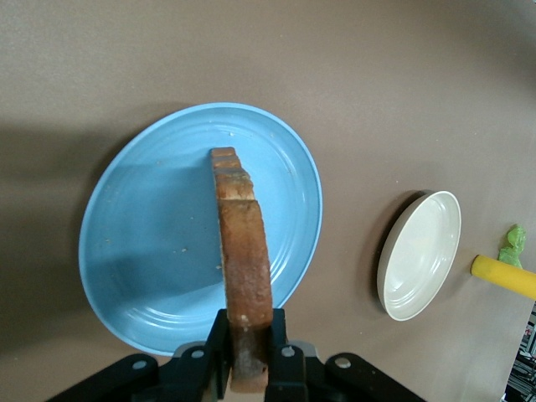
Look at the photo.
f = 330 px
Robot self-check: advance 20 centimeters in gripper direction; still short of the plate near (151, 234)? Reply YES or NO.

NO.

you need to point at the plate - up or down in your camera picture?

Up.

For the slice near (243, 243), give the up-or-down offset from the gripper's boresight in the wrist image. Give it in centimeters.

4.9 centimeters up.

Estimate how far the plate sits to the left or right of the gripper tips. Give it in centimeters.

7.4 centimeters to the left.

